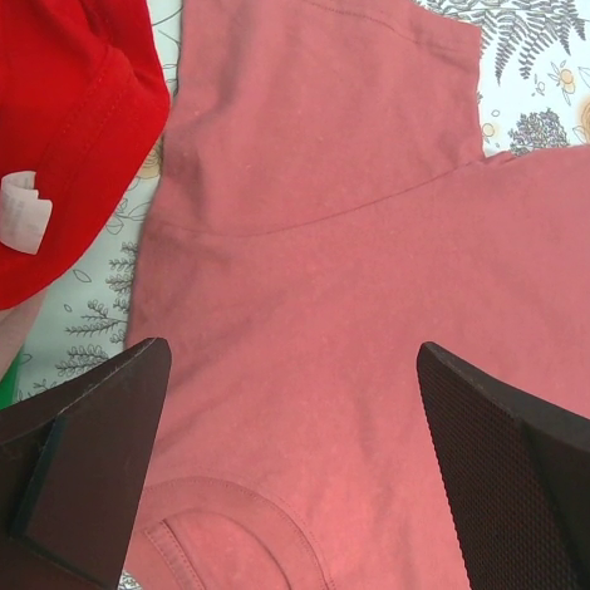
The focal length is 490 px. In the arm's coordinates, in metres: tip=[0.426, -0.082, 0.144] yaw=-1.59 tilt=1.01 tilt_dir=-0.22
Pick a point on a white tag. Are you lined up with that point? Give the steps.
White tag: pixel (23, 214)
Where the gripper would land if lowered straight down: (224, 348)
Gap right in the picture ≈ -0.082 m
Gap up in the picture ≈ 0.045 m
Picture right, in the arm's axes = (cos(yaw), sin(yaw)) = (cos(-1.59), sin(-1.59)) = (-0.019, -1.000)
Picture up, in the arm's axes = (-sin(yaw), cos(yaw)) = (1.000, -0.019)
Move = gap right * picture right + gap up * picture up = -0.082 * (-0.019, -1.000) + 0.045 * (1.000, -0.019) = (0.047, 0.081) m
Goal = tip + move = (0.426, -0.082) + (0.047, 0.081) = (0.473, -0.001) m
Length of the move = sqrt(0.047^2 + 0.081^2) = 0.094 m
Lined up (within 0.02 m)? 0.094 >= 0.02, so no
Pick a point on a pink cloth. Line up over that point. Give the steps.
Pink cloth: pixel (333, 229)
Where the gripper would land if lowered straight down: (224, 348)
Gap right in the picture ≈ 0.063 m
Gap up in the picture ≈ 0.069 m
Picture right, in the arm's axes = (cos(yaw), sin(yaw)) = (cos(-1.59), sin(-1.59)) = (-0.019, -1.000)
Picture up, in the arm's axes = (-sin(yaw), cos(yaw)) = (1.000, -0.019)
Move = gap right * picture right + gap up * picture up = 0.063 * (-0.019, -1.000) + 0.069 * (1.000, -0.019) = (0.068, -0.064) m
Goal = tip + move = (0.426, -0.082) + (0.068, -0.064) = (0.494, -0.146) m
Length of the move = sqrt(0.068^2 + (-0.064)^2) = 0.093 m
Lined up to begin with (within 0.02 m)? 0.093 >= 0.02, so no
